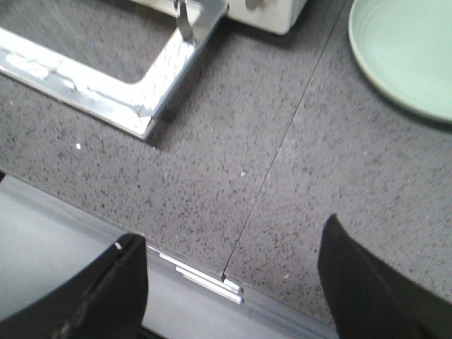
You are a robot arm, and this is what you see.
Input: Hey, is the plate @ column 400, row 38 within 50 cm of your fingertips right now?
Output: yep
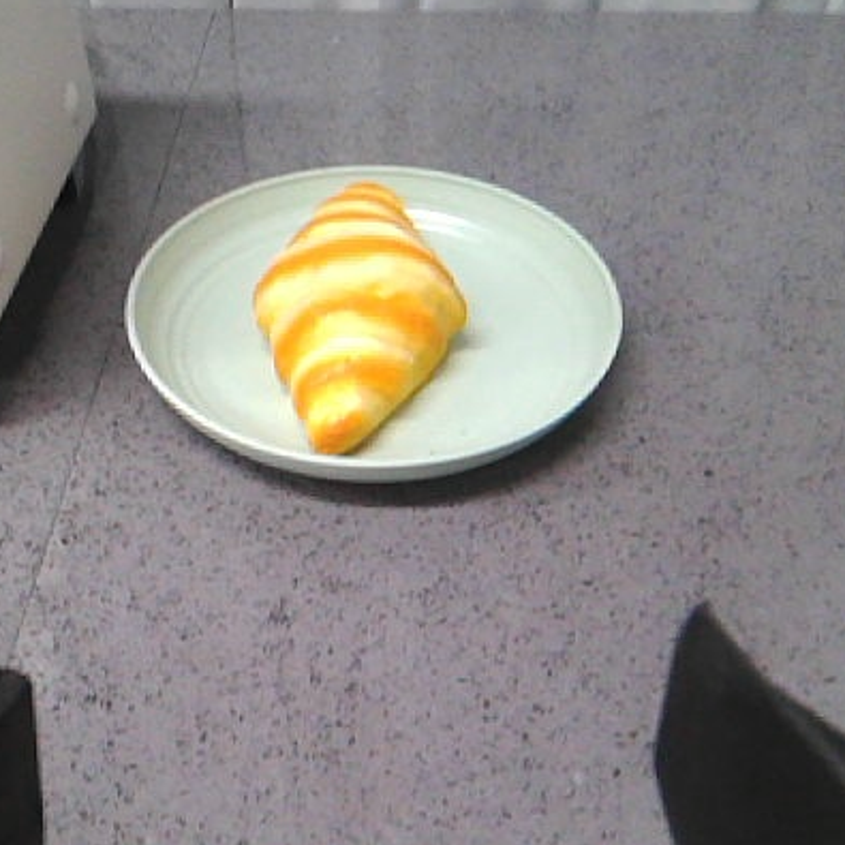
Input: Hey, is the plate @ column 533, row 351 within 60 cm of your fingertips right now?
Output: yep
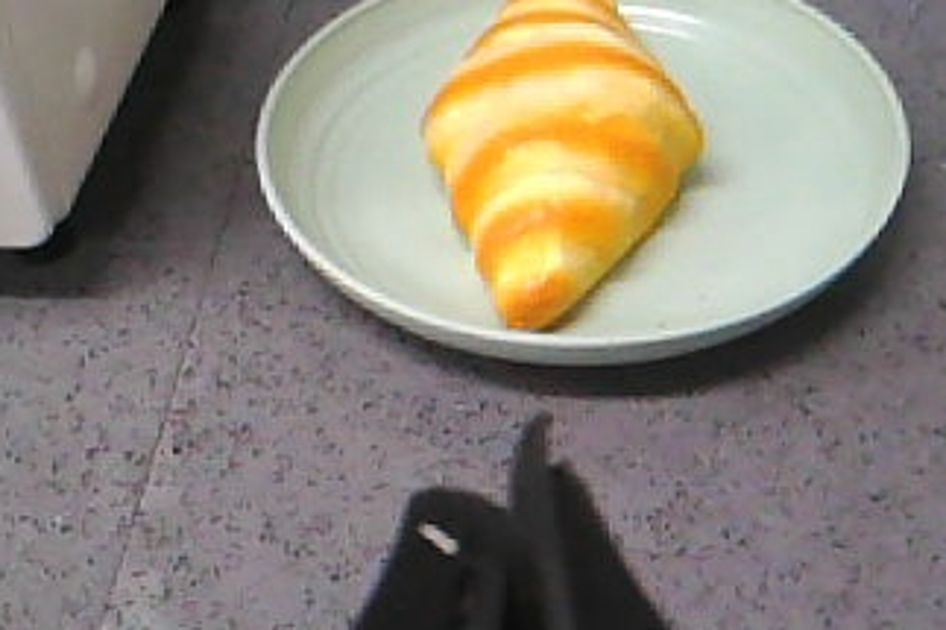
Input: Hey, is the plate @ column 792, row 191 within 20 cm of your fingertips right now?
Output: nope
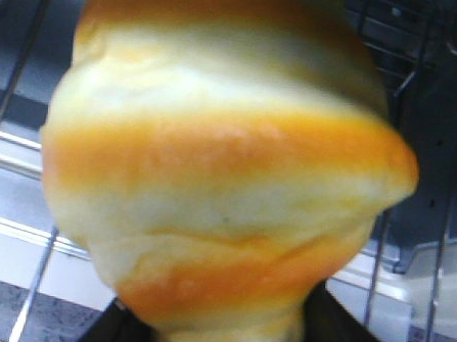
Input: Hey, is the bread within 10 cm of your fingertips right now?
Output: yep
